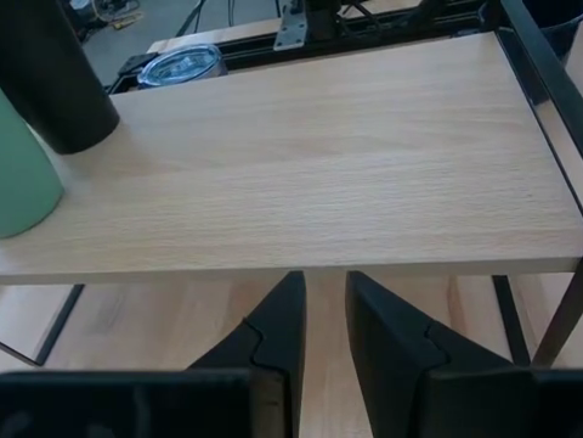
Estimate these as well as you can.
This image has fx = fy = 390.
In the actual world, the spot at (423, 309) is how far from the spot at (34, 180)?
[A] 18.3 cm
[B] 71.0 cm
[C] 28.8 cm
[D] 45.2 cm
[C]

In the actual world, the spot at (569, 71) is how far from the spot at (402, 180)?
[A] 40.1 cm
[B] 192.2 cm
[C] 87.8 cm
[A]

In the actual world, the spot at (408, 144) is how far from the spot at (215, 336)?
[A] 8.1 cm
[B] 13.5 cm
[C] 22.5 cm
[C]

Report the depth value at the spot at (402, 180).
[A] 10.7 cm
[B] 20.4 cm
[B]

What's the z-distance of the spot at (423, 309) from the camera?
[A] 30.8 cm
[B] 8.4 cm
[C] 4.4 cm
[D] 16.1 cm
[A]

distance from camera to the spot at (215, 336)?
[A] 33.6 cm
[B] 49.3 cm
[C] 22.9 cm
[A]

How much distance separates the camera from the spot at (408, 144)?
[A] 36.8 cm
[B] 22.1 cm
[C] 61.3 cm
[B]

